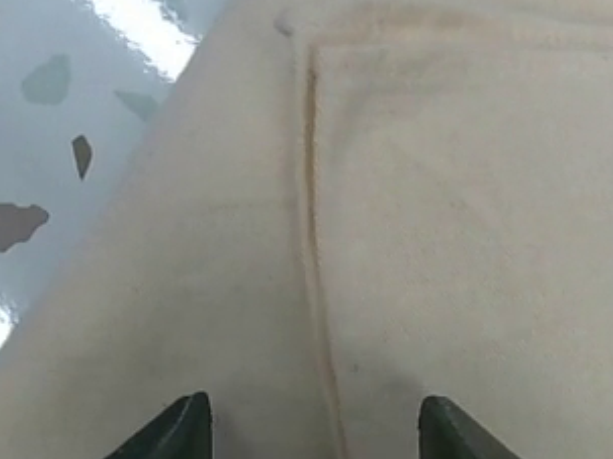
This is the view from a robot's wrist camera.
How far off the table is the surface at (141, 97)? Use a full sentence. Measured up from the table, the surface at (141, 97) is at 0.0 centimetres.
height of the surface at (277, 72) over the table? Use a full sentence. Measured up from the table, the surface at (277, 72) is at 2.3 centimetres.
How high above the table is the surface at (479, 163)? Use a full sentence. Measured up from the table, the surface at (479, 163) is at 2.5 centimetres.
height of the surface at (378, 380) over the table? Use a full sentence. Relative to the table, the height of the surface at (378, 380) is 3.1 centimetres.
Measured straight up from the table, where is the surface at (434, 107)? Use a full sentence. Measured up from the table, the surface at (434, 107) is at 2.4 centimetres.
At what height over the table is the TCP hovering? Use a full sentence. The fingertips are 5.5 centimetres off the table.
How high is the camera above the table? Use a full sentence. The lens's height over the table is 20.3 centimetres.
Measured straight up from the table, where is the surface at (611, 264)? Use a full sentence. The surface at (611, 264) is 2.7 centimetres above the table.
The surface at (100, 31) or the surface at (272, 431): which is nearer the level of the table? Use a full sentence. Of the surface at (100, 31) and the surface at (272, 431), the surface at (100, 31) is lower.
